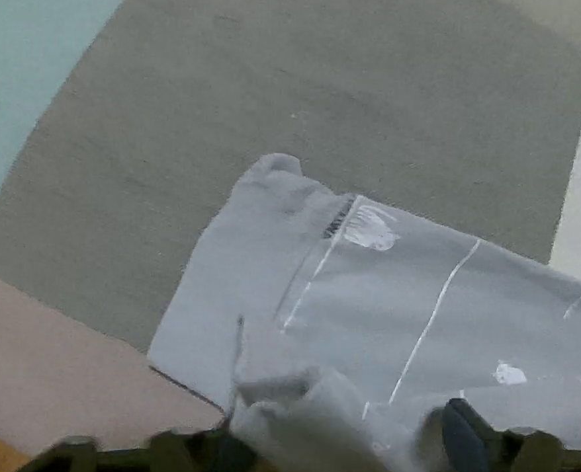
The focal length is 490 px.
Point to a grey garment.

x=429, y=309

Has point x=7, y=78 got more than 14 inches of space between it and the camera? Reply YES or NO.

NO.

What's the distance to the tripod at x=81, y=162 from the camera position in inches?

Not visible.

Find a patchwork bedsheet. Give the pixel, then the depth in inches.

x=296, y=44, 8.2 inches

